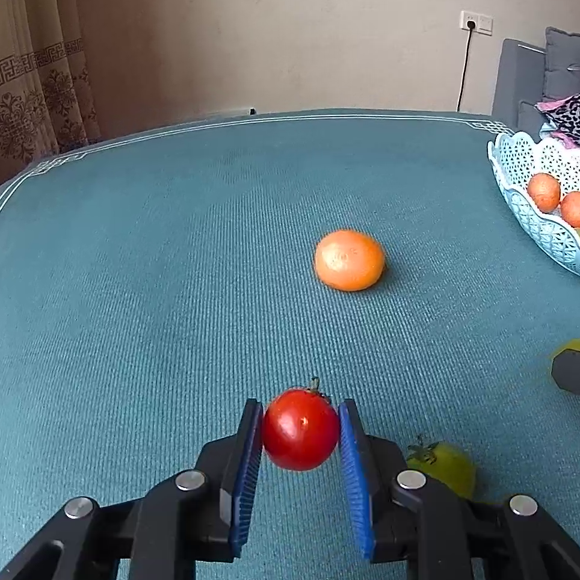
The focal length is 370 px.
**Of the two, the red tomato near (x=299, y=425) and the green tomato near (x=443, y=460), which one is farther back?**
green tomato

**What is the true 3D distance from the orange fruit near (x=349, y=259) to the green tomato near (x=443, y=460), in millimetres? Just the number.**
122

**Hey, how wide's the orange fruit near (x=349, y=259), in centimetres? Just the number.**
4.2

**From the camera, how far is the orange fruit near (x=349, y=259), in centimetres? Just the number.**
20.8

